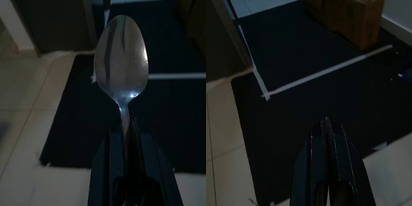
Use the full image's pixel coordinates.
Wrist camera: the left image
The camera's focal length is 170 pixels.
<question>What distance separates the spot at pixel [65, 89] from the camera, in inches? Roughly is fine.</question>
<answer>The depth is 44 inches.</answer>
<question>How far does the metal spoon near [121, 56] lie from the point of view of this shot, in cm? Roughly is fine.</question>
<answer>12 centimetres or so.</answer>
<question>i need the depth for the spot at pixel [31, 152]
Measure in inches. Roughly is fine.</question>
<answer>Around 34 inches.</answer>
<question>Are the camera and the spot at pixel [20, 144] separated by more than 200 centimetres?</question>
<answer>nope</answer>
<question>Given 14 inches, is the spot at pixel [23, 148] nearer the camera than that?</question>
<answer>nope</answer>
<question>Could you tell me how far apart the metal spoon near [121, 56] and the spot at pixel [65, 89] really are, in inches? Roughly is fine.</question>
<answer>I get 40 inches.</answer>
